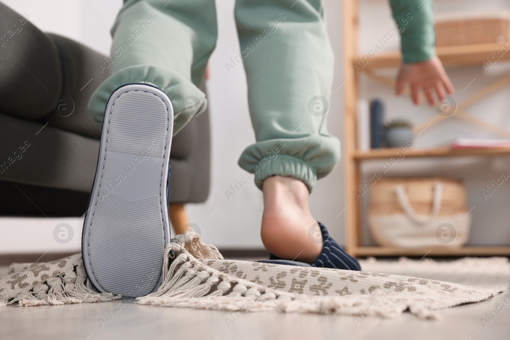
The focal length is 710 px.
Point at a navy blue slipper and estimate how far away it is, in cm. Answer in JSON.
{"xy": [326, 255], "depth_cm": 95.7}
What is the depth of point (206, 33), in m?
1.090
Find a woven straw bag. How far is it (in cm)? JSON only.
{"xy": [419, 212], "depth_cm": 226.4}
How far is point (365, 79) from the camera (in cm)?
271.0
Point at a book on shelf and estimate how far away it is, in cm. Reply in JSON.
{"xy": [376, 124], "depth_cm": 246.5}
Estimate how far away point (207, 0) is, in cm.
108.5
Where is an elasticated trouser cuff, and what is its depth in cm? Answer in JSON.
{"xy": [285, 170], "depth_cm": 98.0}
